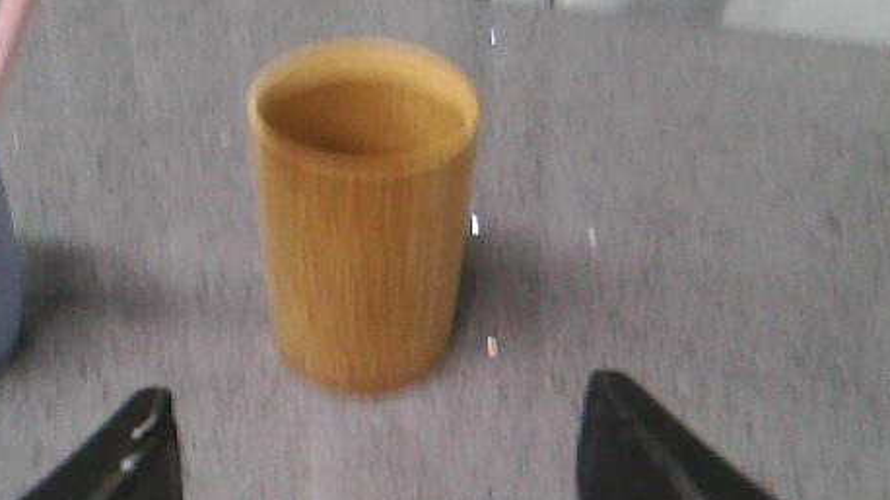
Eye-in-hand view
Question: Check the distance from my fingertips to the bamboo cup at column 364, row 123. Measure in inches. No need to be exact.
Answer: ~10 inches

